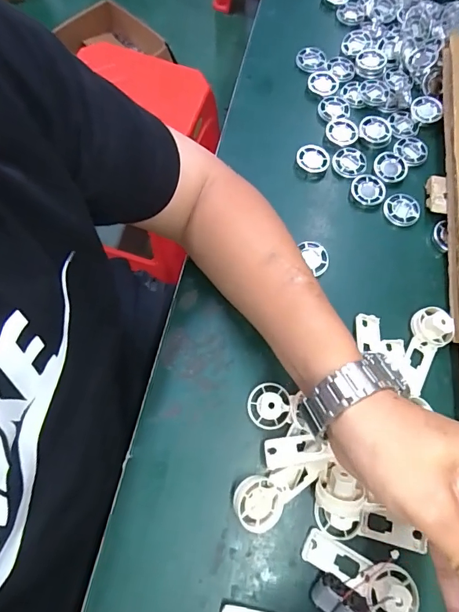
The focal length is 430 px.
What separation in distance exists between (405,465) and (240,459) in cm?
19.3

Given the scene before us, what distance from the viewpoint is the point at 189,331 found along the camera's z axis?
42.8 centimetres

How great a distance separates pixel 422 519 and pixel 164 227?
0.302 meters

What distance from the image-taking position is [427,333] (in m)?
0.418

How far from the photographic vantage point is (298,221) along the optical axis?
469mm

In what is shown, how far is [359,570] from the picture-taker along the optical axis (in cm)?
36.7

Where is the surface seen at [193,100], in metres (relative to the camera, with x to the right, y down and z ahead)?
(-0.075, -0.427, 0.852)

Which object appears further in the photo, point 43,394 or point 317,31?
point 317,31

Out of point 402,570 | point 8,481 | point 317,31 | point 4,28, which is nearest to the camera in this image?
point 4,28

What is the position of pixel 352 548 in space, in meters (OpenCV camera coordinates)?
(0.103, 0.200, 0.371)

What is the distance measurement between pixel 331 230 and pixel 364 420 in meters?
0.274

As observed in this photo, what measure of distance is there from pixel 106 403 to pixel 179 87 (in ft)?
2.259

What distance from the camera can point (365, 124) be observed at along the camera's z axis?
0.494 metres

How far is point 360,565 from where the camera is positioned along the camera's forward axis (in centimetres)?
36.7

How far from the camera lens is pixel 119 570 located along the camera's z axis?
36.7 cm

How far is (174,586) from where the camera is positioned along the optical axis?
1.196 feet

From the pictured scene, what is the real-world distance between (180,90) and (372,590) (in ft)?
2.809

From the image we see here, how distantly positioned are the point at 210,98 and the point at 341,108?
413mm

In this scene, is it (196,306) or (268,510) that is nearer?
(268,510)

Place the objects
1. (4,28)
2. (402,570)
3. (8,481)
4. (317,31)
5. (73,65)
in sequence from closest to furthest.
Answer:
(4,28) < (73,65) < (8,481) < (402,570) < (317,31)

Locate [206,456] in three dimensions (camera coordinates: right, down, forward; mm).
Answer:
(-20, 131, 393)

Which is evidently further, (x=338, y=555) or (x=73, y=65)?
(x=338, y=555)

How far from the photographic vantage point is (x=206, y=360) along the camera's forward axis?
421 millimetres
